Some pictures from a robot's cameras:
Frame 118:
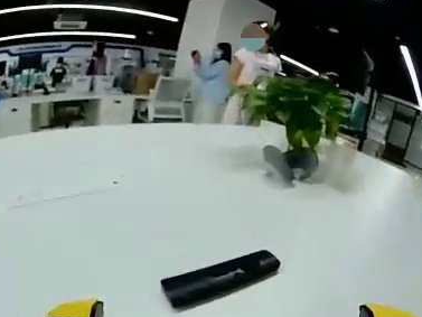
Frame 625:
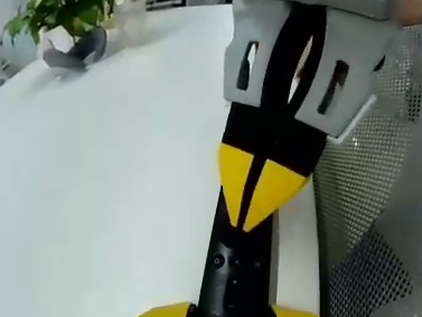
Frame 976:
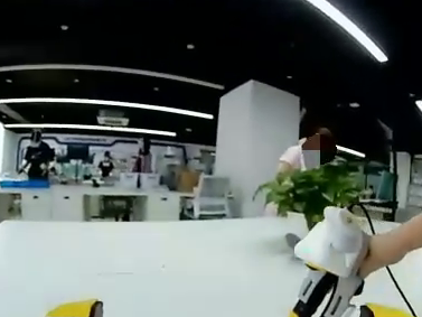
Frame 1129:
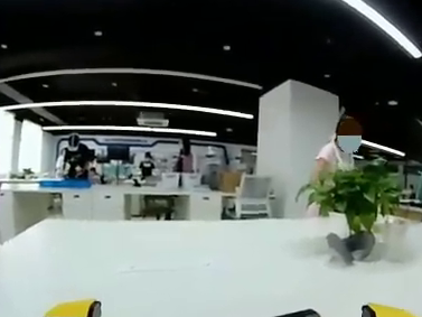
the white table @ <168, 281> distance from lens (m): 0.48
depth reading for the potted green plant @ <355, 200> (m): 0.65
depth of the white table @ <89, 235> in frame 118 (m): 0.29
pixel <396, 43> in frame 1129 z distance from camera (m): 1.58
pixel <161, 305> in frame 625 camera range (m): 0.12
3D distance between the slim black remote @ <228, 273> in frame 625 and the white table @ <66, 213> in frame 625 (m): 0.15
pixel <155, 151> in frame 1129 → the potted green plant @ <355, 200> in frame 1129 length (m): 4.79
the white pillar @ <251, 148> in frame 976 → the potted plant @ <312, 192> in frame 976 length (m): 2.53
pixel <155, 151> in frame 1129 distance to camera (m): 5.13
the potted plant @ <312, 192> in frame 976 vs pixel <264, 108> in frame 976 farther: pixel <264, 108> in frame 976
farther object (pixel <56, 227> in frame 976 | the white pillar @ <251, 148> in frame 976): white pillar @ <251, 148> in frame 976
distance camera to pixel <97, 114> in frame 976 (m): 4.73
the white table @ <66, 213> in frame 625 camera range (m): 0.18
